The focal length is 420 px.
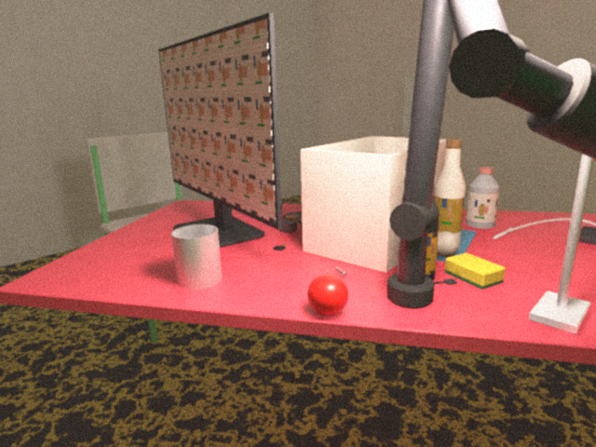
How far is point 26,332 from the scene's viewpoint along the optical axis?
1920mm

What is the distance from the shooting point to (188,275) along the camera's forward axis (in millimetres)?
743

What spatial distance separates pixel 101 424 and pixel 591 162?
150.5 cm

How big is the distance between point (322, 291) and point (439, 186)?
395mm

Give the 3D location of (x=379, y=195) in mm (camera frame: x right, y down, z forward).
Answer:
(148, -52, 763)

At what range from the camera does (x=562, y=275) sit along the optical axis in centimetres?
61.3

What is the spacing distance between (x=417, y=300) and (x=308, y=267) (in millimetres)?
245

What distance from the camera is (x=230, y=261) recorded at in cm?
87.5

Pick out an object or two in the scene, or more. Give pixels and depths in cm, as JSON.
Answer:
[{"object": "bottle", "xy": [451, 191], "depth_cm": 85.4}, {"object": "mug", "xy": [196, 256], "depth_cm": 73.3}]

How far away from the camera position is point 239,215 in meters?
1.207

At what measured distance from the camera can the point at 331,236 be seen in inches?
33.70

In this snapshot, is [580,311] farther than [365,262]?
No

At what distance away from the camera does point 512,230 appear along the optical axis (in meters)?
1.009

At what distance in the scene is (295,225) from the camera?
3.448ft

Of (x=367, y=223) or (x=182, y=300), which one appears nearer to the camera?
(x=182, y=300)

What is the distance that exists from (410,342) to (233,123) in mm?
546

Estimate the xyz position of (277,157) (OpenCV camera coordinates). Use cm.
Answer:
(-3.6, -11.9, 75.6)

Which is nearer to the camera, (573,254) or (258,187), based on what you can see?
(573,254)
